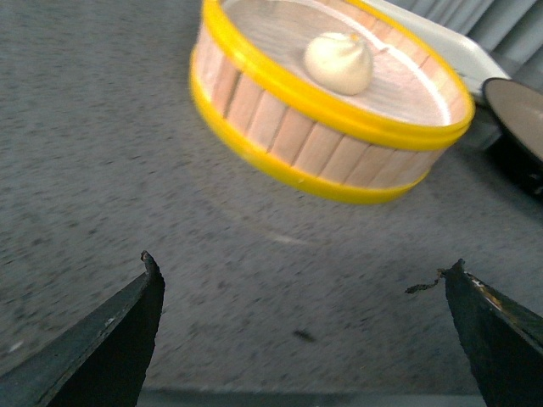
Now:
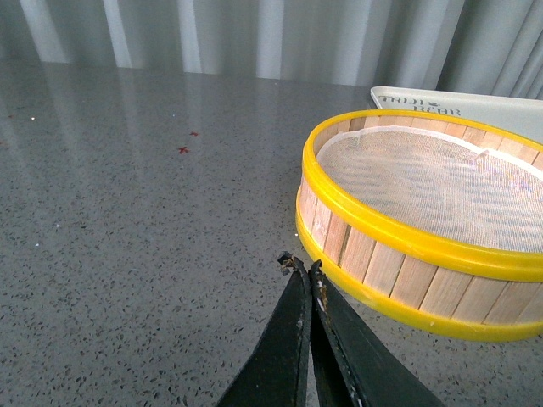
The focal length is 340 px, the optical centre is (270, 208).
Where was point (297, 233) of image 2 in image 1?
[188, 85]
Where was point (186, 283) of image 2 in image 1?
[48, 110]
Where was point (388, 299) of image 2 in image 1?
[266, 154]
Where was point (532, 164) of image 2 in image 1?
[420, 67]
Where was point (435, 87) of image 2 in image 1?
out of view
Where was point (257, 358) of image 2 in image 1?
on the gripper
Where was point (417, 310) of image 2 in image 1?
[290, 167]
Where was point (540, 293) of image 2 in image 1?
[391, 161]
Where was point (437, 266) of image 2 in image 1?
[314, 122]
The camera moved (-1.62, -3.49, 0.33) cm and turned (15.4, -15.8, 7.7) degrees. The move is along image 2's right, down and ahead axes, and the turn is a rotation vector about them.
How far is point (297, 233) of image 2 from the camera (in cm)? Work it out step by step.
In image 1: (188, 85)
Lens distortion: small
With the camera's turn undone = (188, 85) rotated by (-15.4, 15.8, -7.7) degrees = (277, 189)
Disparity in y = 189 - 233 = -44 px
Pixels from centre = 189 - 208 = -19 px
Depth = (focal length · move down - pixels from centre · move ahead) / disparity = (340 · (-3.49) - (-19) · 0.33) / (-44) = (-1186.6 - (-6.27)) / (-44) = -1180.33 / (-44) = 26.8 cm
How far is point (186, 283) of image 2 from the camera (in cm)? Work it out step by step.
In image 1: (48, 110)
Lens distortion: small
With the camera's turn undone = (48, 110) rotated by (-15.4, 15.8, -7.7) degrees = (164, 230)
Disparity in y = 230 - 283 = -53 px
Pixels from centre = 230 - 208 = 22 px
Depth = (focal length · move down - pixels from centre · move ahead) / disparity = (340 · (-3.49) - 22 · 0.33) / (-53) = (-1186.6 - 7.26) / (-53) = -1193.86 / (-53) = 22.5 cm
